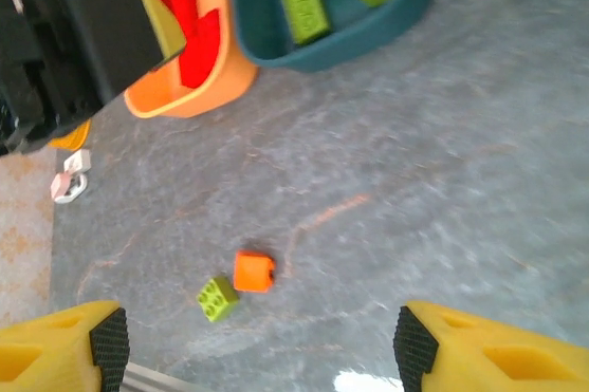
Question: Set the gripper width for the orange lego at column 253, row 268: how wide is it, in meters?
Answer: 0.035 m

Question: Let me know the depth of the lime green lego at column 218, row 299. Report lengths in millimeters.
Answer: 405 mm

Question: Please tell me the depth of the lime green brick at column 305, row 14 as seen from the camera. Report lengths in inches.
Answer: 14.9 in

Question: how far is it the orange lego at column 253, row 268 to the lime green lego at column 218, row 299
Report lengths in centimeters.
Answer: 5.5 cm

